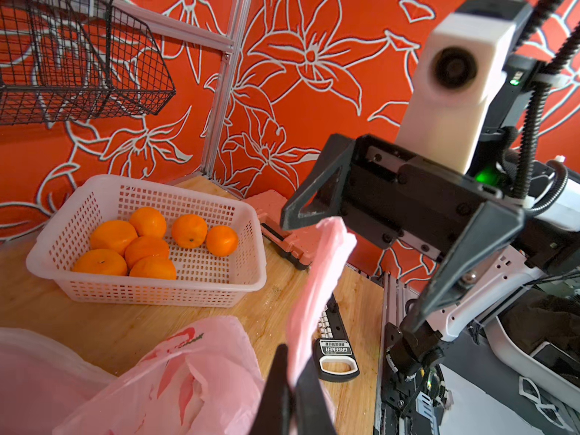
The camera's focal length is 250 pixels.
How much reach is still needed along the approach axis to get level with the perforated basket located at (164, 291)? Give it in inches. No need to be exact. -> 10in
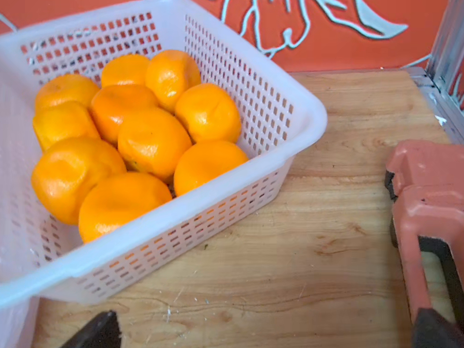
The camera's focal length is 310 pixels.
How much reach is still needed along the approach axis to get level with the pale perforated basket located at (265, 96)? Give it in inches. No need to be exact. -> 9in
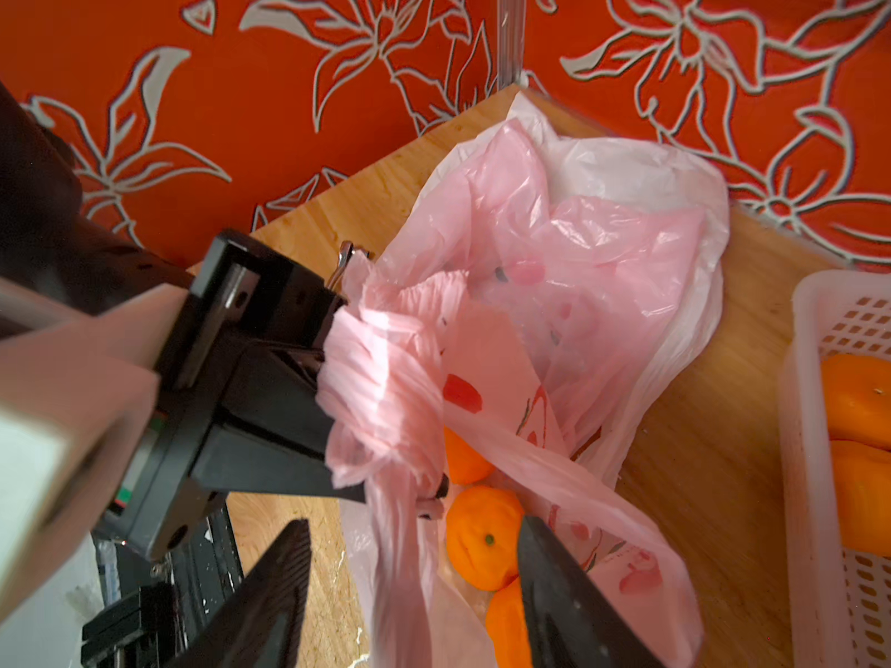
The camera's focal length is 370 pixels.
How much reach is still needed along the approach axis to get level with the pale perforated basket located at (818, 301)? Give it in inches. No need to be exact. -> 9in
